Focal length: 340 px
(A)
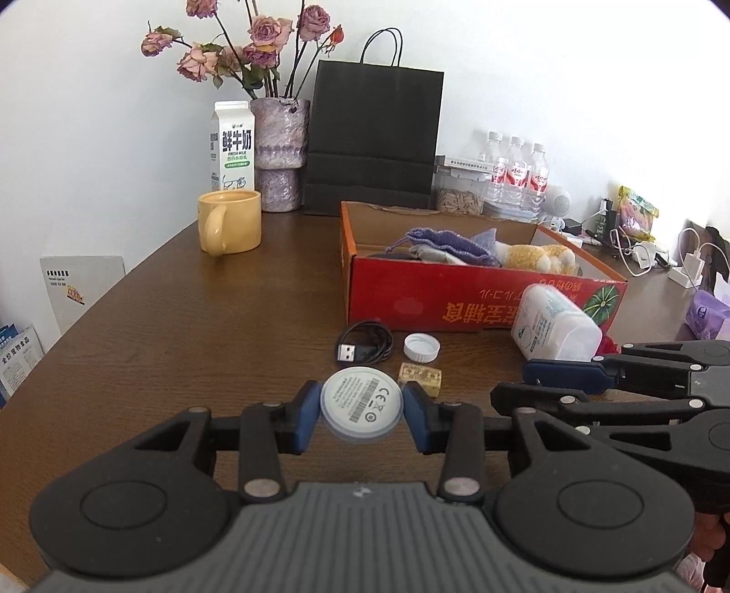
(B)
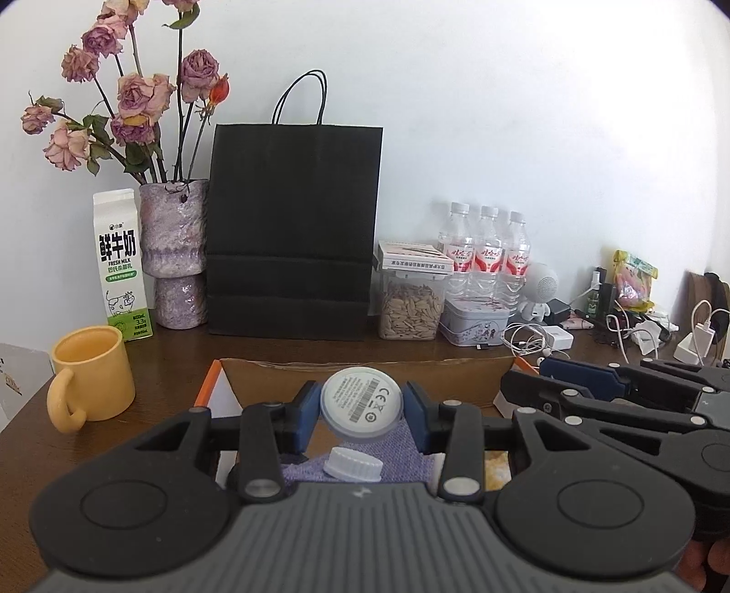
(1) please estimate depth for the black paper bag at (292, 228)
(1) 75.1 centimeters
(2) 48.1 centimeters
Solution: 2
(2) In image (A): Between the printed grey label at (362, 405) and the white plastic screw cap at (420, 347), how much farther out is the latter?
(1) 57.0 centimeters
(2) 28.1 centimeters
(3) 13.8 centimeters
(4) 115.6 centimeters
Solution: 3
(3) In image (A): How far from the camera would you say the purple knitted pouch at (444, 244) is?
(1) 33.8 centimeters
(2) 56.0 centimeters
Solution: 1
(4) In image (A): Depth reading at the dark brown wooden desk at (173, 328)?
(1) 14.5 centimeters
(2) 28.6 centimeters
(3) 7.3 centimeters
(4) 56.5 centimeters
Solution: 2
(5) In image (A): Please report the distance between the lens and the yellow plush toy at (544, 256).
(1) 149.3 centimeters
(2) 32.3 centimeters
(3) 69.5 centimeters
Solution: 2
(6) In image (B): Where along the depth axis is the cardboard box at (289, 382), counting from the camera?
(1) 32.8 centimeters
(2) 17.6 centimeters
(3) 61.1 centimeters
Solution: 1
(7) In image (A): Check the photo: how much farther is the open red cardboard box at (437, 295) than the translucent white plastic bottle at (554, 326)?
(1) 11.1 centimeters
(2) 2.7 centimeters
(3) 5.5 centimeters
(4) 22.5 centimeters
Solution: 3
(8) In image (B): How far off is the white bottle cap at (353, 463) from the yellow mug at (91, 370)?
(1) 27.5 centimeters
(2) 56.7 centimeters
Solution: 1
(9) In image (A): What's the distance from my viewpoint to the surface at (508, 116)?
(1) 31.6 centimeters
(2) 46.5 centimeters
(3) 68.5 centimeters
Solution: 3
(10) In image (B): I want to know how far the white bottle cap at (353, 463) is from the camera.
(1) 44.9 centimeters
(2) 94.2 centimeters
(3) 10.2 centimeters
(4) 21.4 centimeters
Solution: 4
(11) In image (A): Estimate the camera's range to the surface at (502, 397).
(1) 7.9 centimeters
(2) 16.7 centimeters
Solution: 2
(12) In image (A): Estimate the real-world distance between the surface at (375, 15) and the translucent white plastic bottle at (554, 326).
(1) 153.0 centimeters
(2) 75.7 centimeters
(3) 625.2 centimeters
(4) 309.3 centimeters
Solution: 2
